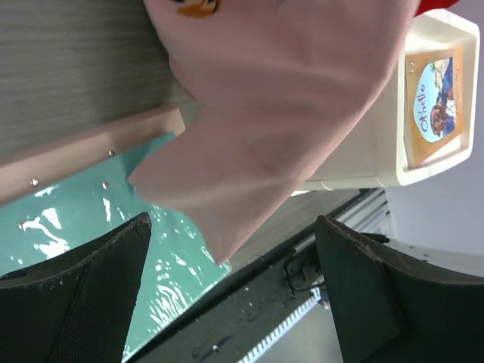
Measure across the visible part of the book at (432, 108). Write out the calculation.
True size ≈ 12.9 cm
Edges: (432, 52), (433, 154)
Size in the image = sqrt((433 - 432)^2 + (154 - 52)^2) = 102 px
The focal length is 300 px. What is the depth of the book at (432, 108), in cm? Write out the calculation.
Distance from the camera = focal length * true size / size in the image = 300 * 12.9 / 102 = 37.9 cm
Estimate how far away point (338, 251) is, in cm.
11.7
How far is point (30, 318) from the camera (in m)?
0.062
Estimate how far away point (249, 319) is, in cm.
49.4
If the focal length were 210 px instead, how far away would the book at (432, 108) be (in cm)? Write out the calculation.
Distance from the camera = focal length * true size / size in the image = 210 * 12.9 / 102 = 26.6 cm
